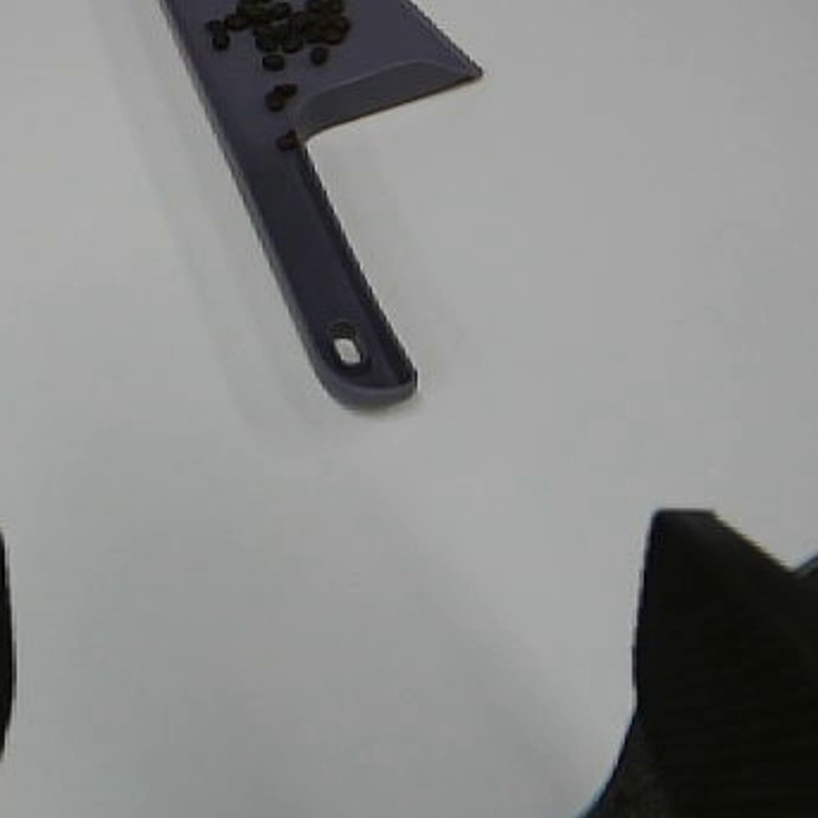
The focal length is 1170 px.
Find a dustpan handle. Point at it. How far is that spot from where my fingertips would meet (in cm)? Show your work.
Where the fingertips would meet: at (316, 601), depth ≈ 12.1 cm
Dustpan handle: at (335, 284), depth ≈ 42.5 cm
Forward = object depth − fingertip depth = 42.5 − 12.1 = 30.4 cm
Right of the fingertips ≈ 0.6 cm
Down from the fingertips ≈ -3.4 cm
Straight-line distance = √(forward² + right² + down²) = √(30.4² + 0.6² + (-3.4)²) = 30.6 cm
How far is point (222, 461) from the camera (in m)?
0.400
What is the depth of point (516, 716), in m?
0.341
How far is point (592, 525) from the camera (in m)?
0.373
